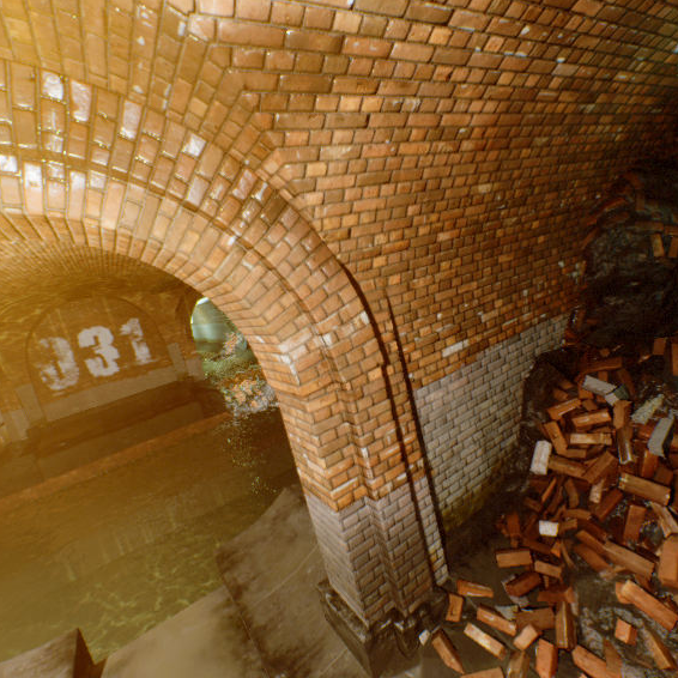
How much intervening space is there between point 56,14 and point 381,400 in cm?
276

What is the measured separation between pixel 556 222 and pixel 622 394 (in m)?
2.07

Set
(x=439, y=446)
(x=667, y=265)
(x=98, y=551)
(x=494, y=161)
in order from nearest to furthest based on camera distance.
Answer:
1. (x=494, y=161)
2. (x=439, y=446)
3. (x=667, y=265)
4. (x=98, y=551)

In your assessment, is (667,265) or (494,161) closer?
(494,161)

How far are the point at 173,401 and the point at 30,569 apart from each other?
6.47 metres

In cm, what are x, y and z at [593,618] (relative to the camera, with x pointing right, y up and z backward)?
(196, -215, -289)

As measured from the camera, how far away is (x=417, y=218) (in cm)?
313

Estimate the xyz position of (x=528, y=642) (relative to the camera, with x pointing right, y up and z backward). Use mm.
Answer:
(1554, -2481, -3072)

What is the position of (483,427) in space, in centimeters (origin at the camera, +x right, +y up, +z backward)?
(157, -95, -410)

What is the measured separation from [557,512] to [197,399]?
44.5 ft

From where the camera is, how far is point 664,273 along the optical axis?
4.35 m

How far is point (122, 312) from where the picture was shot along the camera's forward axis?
1537 centimetres

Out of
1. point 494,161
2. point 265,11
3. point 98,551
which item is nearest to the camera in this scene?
point 265,11

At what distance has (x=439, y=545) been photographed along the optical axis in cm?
354

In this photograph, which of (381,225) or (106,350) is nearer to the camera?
(381,225)

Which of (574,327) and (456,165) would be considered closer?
(456,165)

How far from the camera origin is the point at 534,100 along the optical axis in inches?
117

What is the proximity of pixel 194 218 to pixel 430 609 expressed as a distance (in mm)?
3592

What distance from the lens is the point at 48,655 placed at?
4.39 metres

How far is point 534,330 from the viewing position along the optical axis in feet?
14.8

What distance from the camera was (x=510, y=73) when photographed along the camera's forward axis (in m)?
2.62

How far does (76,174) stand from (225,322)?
2554 centimetres

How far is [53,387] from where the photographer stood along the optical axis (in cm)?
1428
